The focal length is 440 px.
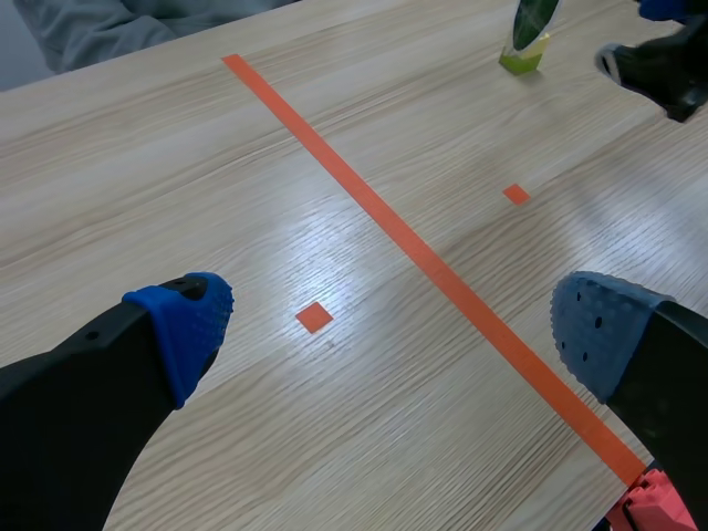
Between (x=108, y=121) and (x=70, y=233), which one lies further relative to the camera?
(x=108, y=121)

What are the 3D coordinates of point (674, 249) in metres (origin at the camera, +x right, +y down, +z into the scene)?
(0.269, -0.021, 0.366)

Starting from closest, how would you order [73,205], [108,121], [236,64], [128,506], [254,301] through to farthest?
1. [128,506]
2. [254,301]
3. [73,205]
4. [108,121]
5. [236,64]

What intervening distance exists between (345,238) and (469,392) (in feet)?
0.496

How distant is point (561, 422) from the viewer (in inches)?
11.29

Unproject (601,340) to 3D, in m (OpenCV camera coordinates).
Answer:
(0.051, 0.014, 0.091)

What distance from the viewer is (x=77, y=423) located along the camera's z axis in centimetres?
6.9

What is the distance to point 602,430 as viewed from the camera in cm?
28.5

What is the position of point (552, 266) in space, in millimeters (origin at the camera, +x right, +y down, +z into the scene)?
(158, -7, 351)

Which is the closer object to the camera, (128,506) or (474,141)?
(128,506)

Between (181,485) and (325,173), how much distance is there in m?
0.266

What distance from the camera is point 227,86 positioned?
1.466ft

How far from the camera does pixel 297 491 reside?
258 mm

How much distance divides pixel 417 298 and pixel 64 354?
0.277m

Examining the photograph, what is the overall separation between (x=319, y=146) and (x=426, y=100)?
13.1cm

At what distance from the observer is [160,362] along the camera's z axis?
90 millimetres

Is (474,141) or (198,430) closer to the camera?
(198,430)

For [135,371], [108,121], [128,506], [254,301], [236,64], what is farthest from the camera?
[236,64]

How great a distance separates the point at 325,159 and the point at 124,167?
17.9cm

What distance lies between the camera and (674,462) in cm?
7.9

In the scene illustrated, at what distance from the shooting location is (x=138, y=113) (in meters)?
0.420

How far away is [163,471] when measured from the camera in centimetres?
25.9

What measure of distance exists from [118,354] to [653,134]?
52.8cm
